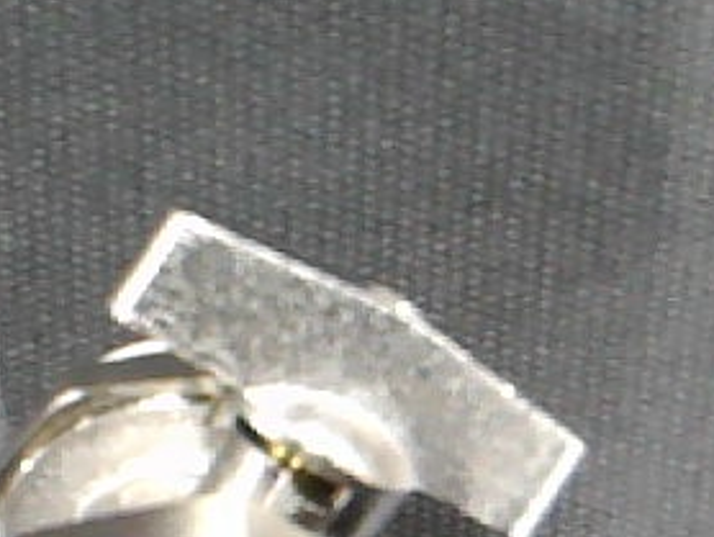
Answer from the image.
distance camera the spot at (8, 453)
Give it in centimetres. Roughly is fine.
13 centimetres

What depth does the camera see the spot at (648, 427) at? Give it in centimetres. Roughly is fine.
17 centimetres

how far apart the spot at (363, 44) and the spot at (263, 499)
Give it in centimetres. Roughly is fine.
7 centimetres

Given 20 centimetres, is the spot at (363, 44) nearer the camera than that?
Yep

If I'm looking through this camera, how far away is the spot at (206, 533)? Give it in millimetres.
99 millimetres

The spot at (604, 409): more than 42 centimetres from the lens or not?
Nope

